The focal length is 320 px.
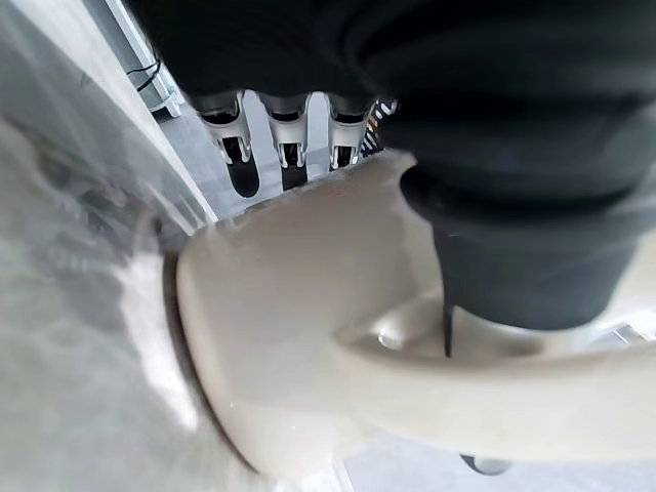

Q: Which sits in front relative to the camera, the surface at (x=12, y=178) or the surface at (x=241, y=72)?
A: the surface at (x=12, y=178)
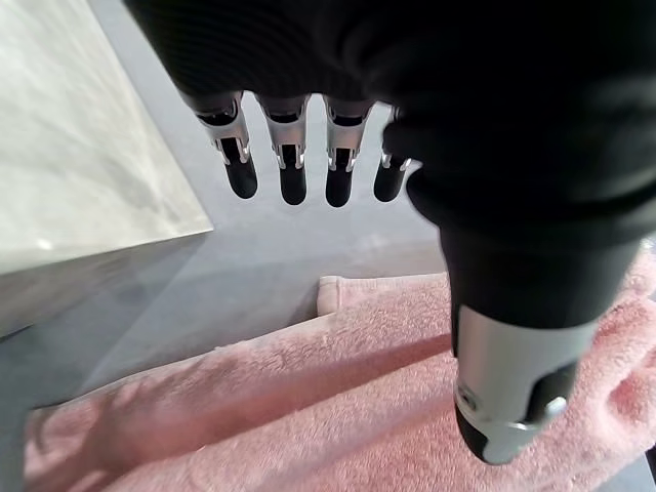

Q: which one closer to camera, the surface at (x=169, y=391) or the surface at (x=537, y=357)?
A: the surface at (x=537, y=357)
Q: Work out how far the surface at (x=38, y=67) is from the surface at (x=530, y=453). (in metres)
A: 0.326 m
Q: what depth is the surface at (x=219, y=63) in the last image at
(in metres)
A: 0.074 m
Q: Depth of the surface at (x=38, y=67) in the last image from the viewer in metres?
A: 0.126 m
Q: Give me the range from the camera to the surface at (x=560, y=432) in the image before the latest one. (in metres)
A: 0.079 m
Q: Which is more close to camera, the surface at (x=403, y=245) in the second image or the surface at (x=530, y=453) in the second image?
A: the surface at (x=530, y=453) in the second image
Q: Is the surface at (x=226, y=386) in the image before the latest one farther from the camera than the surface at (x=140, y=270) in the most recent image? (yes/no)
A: no
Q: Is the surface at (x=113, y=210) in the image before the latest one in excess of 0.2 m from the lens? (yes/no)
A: no
